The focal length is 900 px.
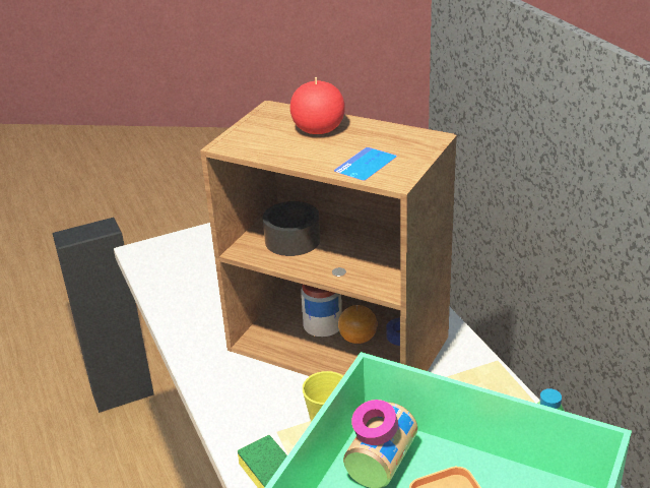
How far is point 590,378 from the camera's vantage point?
5.647 feet

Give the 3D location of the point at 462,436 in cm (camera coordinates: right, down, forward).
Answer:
(20.6, 28.8, 134.5)

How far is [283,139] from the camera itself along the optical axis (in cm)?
137.0

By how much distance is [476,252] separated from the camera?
200.6cm

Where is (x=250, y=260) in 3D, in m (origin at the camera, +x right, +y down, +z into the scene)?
(-0.120, 0.027, 1.440)

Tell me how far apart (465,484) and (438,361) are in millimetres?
275

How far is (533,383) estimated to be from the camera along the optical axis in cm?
192.7

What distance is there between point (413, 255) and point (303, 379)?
330mm

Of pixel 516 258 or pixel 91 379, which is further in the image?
pixel 91 379

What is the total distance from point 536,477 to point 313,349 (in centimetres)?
43.9

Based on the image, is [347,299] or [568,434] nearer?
[568,434]

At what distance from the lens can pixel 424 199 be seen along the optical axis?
4.217 feet

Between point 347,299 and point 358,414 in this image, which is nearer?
point 358,414

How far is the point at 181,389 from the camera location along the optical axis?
1.489 metres

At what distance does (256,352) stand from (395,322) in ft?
0.809

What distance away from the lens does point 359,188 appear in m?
1.249

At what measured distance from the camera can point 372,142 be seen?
1.348m

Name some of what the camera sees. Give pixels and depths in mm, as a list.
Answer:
- can (381,456): 1251 mm
- sponge (261,460): 1311 mm
- card (365,164): 1292 mm
